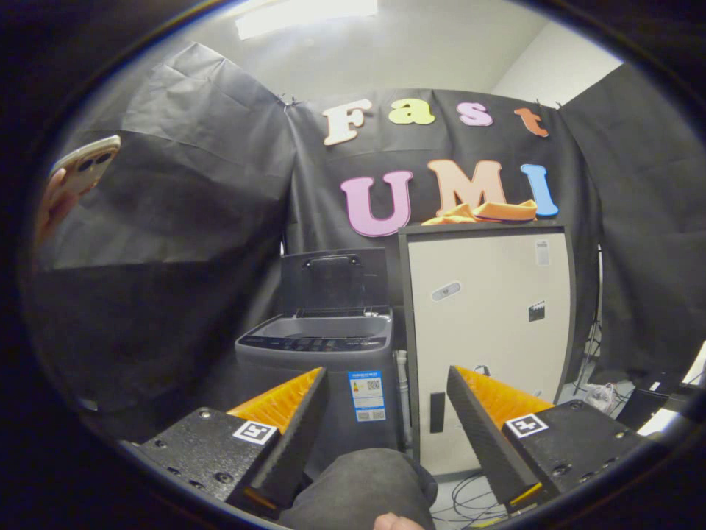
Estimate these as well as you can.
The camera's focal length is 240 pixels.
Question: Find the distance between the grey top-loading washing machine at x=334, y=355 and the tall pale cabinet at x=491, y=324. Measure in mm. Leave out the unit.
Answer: 296

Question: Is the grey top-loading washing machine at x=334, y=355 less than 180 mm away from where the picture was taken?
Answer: No

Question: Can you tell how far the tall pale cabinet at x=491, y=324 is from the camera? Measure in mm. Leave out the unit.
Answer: 369

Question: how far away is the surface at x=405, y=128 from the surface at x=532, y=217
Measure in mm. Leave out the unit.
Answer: 859

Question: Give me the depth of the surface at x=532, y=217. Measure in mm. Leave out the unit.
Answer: 338

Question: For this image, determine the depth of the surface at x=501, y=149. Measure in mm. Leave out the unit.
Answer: 804

